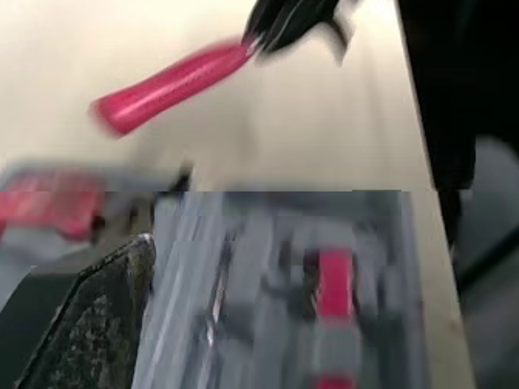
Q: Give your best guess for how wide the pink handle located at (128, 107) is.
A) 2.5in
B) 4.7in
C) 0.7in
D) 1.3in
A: C
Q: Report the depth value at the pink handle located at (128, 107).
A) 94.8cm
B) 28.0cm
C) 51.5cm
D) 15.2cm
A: B
